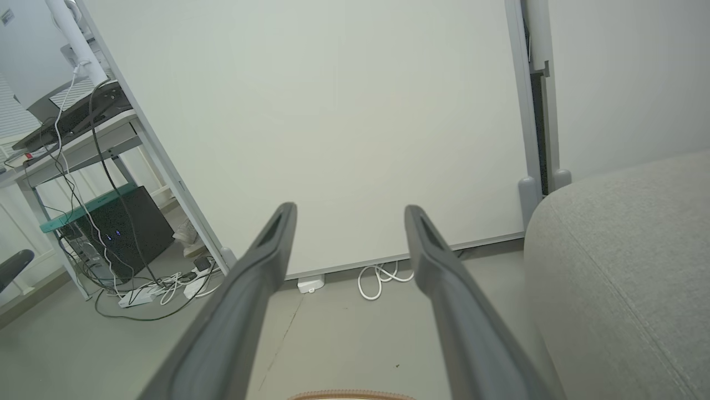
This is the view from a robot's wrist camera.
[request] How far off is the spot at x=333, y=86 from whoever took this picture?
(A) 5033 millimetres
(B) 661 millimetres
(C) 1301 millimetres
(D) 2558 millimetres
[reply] B
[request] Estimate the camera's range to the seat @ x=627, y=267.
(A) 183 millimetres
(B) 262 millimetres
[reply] B
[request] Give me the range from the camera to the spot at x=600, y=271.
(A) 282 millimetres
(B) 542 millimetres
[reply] A
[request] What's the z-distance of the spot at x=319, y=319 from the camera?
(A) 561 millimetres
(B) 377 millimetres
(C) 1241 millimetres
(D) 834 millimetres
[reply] D
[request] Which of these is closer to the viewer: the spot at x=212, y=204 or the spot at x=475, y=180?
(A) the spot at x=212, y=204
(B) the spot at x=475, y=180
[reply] B
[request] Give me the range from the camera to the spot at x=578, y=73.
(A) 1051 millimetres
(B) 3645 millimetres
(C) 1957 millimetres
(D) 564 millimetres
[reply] D
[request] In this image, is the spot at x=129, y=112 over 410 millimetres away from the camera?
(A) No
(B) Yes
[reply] B
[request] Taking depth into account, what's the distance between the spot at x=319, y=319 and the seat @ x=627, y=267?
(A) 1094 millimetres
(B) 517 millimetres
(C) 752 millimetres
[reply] C
